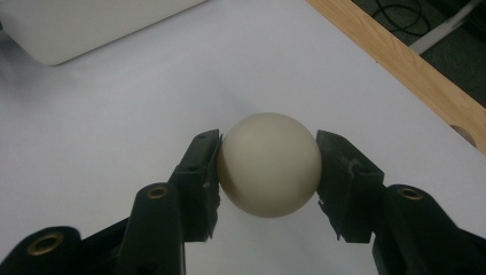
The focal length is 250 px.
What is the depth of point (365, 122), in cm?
31.2
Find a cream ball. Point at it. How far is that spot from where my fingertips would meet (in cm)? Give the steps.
Where the fingertips would meet: at (262, 151), depth ≈ 11.2 cm
Cream ball: at (267, 165), depth ≈ 8.5 cm
Forward = object depth − fingertip depth = 8.5 − 11.2 = -2.7 cm
Right of the fingertips ≈ 0.0 cm
Down from the fingertips ≈ 0.3 cm
Total distance = √(forward² + right² + down²) = √((-2.7)² + 0.0² + 0.3²) = 2.7 cm
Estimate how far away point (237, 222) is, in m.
0.246
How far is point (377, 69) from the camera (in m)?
0.351
